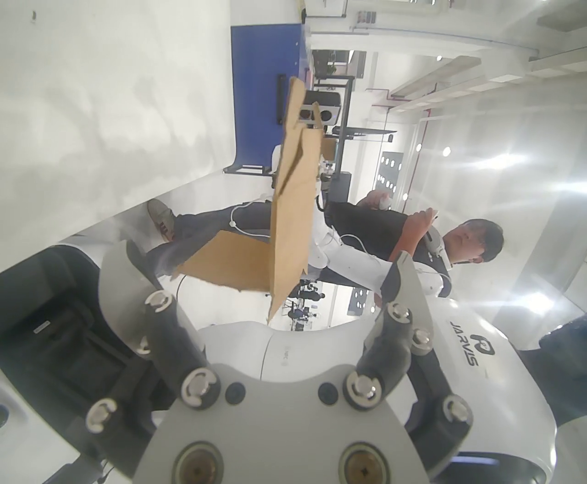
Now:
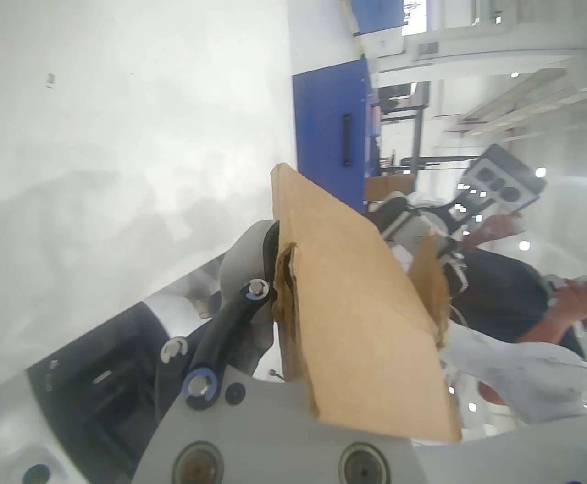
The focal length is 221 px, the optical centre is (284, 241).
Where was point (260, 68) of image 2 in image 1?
[200, 17]
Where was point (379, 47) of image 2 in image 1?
[320, 6]
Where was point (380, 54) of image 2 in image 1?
[322, 14]
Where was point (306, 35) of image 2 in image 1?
out of view
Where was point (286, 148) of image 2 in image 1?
[224, 100]
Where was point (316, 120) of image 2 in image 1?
[253, 76]
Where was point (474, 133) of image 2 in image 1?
[399, 109]
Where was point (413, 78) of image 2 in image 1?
[350, 45]
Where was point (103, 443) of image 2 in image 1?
[54, 387]
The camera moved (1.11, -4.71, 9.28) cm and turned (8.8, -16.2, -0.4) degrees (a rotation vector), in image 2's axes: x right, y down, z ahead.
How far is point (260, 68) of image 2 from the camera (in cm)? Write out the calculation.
In image 1: (200, 17)
Lens distortion: too large to triangulate
Depth ≈ 42.0 cm
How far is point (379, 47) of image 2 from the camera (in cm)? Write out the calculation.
In image 1: (320, 6)
Lens distortion: too large to triangulate
Depth ≈ 424.2 cm
